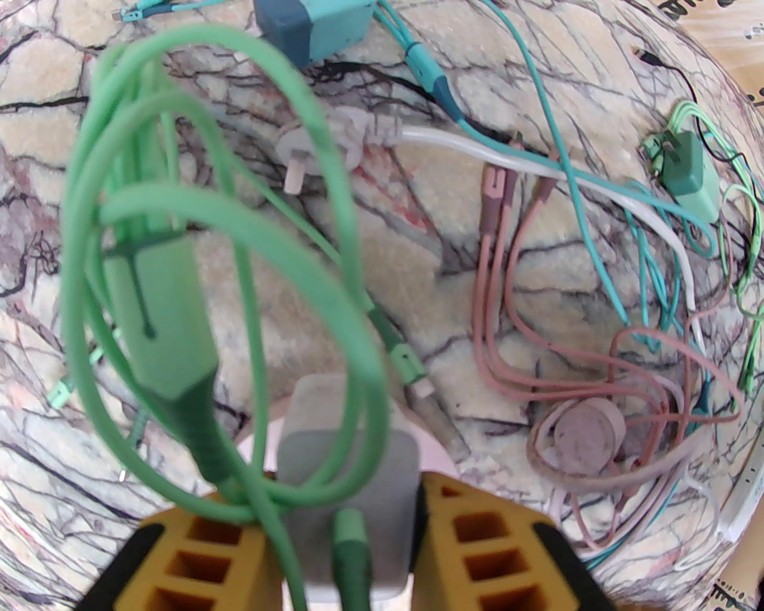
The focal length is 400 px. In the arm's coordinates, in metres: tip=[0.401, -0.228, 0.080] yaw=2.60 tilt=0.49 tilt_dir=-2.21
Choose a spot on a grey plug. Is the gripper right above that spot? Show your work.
Grey plug: at (319, 453)
Where the gripper would land: (328, 478)
Error right in the picture ≈ -0.001 m
Error up in the picture ≈ 0.012 m
Picture right, in the arm's axes = (cos(yaw), sin(yaw)) = (cos(2.60), sin(2.60)) = (-0.857, 0.516)
Picture up, in the arm's axes = (-sin(yaw), cos(yaw)) = (-0.516, -0.857)
Move = error right × picture right + error up × picture up = -0.001 × (-0.857, 0.516) + 0.012 × (-0.516, -0.857) = (-0.005, -0.011) m
New position = tip + move = (0.401, -0.228) + (-0.005, -0.011) = (0.396, -0.239) m
Length of the move = √((-0.005)² + (-0.011)²) = 0.012 m
Lined up (within 0.02 m)? 0.012 < 0.02, so yes
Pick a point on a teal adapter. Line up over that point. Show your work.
Teal adapter: at (309, 20)
Where the gripper would land: (328, 478)
Error right in the picture ≈ -0.006 m
Error up in the picture ≈ 0.149 m
Picture right, in the arm's axes = (cos(yaw), sin(yaw)) = (cos(2.60), sin(2.60)) = (-0.857, 0.516)
Picture up, in the arm's axes = (-sin(yaw), cos(yaw)) = (-0.516, -0.857)
Move = error right × picture right + error up × picture up = -0.006 × (-0.857, 0.516) + 0.149 × (-0.516, -0.857) = (-0.072, -0.131) m
New position = tip + move = (0.401, -0.228) + (-0.072, -0.131) = (0.329, -0.359) m
Length of the move = √((-0.072)² + (-0.131)²) = 0.149 m
Lined up before moving (within 0.02 m)? 0.149 ≥ 0.02, so no
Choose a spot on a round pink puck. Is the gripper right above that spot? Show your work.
Round pink puck: at (588, 426)
Where the gripper would land: (328, 478)
Error right in the picture ≈ 0.120 m
Error up in the picture ≈ -0.014 m (measured parallel to the ground, though from here the point appears above the landing spot)
Picture right, in the arm's axes = (cos(yaw), sin(yaw)) = (cos(2.60), sin(2.60)) = (-0.857, 0.516)
Picture up, in the arm's axes = (-sin(yaw), cos(yaw)) = (-0.516, -0.857)
Move = error right × picture right + error up × picture up = 0.120 × (-0.857, 0.516) + (-0.014) × (-0.516, -0.857) = (-0.096, 0.074) m
New position = tip + move = (0.401, -0.228) + (-0.096, 0.074) = (0.305, -0.154) m
Length of the move = √((-0.096)² + 0.074²) = 0.121 m
Lined up (within 0.02 m)? 0.121 ≥ 0.02, so no
